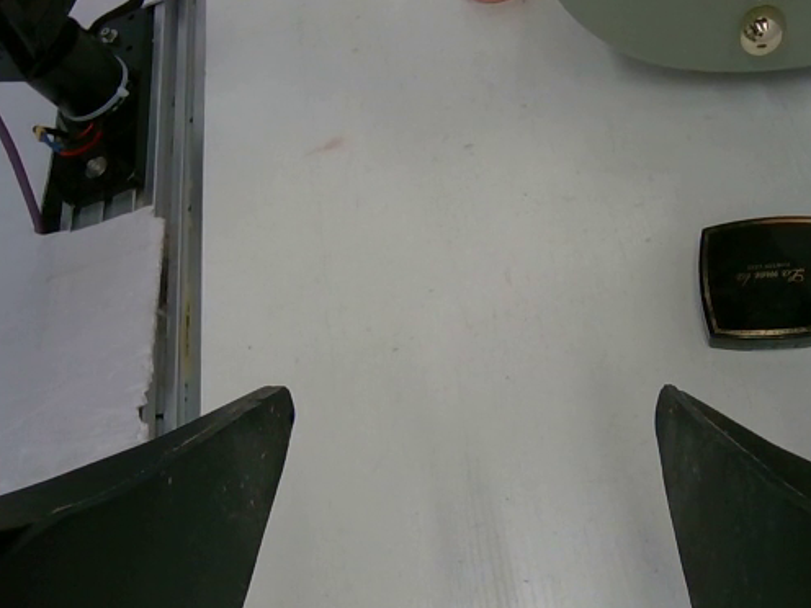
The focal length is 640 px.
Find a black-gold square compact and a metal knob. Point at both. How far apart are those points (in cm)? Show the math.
Black-gold square compact: at (769, 272), depth: about 31.7 cm
Metal knob: at (762, 23), depth: about 32.0 cm
Offset across the image: about 12.6 cm
Depth offset = 32.0 - 31.7 = 0.3 cm
Total distance = sqrt(offset across the image^2 + depth offset^2) = sqrt(12.6^2 + 0.3^2) = 12.6 cm
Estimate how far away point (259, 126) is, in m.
0.48
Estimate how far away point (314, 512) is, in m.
0.35
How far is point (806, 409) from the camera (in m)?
0.31
